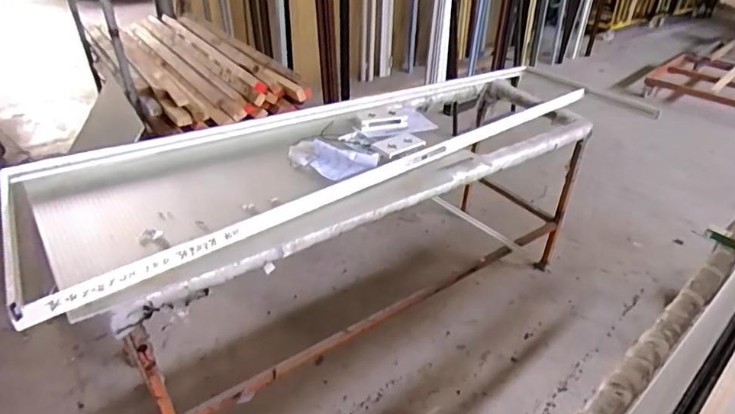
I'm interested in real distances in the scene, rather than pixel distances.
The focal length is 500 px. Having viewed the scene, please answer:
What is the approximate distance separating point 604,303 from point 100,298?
7.097 ft

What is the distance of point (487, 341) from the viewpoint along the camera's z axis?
213.9cm

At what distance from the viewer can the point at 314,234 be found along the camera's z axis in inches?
53.63

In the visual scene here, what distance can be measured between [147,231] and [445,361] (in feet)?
4.225

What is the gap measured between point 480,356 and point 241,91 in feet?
5.321

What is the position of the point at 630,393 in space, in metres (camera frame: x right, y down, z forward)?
(0.544, 0.386, 0.973)

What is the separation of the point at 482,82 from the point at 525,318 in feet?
3.873

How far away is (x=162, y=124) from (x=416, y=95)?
116.5 cm

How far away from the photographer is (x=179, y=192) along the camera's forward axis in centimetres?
143.5

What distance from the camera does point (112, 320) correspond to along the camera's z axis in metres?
1.138

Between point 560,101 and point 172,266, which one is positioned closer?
point 172,266

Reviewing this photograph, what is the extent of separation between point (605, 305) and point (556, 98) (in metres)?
1.033

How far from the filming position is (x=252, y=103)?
2.408 metres

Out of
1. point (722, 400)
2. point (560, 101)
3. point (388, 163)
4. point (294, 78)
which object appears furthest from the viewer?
point (294, 78)

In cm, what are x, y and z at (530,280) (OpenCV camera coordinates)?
(84.2, 37.8, 248.3)

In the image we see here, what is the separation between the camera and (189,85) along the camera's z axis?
259.7cm

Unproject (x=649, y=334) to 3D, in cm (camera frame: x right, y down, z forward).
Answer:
(66.5, 30.1, 111.2)

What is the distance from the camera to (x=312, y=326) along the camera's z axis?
2.208 metres

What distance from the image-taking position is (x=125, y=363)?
6.786ft

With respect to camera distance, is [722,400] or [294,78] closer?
[722,400]

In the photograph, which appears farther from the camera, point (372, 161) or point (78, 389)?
point (78, 389)

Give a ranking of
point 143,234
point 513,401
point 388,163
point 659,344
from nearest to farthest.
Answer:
point 659,344
point 143,234
point 388,163
point 513,401

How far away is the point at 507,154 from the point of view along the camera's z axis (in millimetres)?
1790
